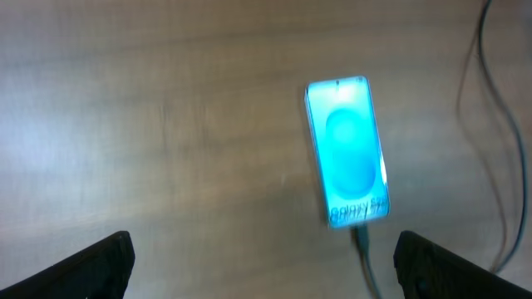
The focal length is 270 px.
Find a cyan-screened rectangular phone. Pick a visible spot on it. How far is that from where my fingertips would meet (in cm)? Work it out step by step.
Where the fingertips would meet: pixel (263, 245), depth ≈ 9.5 cm
Cyan-screened rectangular phone: pixel (342, 123), depth ≈ 27.8 cm
Forward = object depth − fingertip depth = 27.8 − 9.5 = 18.3 cm
Right of the fingertips ≈ 8.0 cm
Down from the fingertips ≈ -6.2 cm
Distance = √(forward² + right² + down²) = √(18.3² + 8.0² + (-6.2)²) = 20.9 cm
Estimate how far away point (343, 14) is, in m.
0.295
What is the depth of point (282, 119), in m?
0.275
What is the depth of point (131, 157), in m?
0.246
